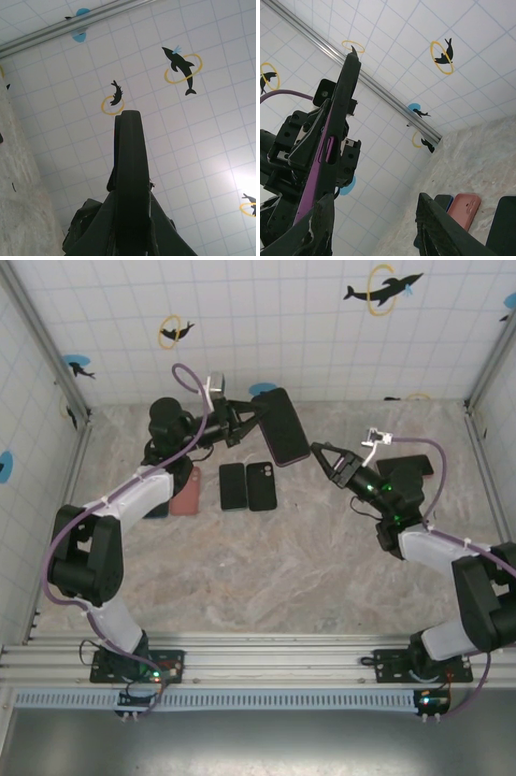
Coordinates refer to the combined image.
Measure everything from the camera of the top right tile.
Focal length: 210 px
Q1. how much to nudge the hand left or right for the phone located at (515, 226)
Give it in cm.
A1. Right 22.4 cm.

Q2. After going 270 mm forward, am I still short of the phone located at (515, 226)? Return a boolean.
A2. False

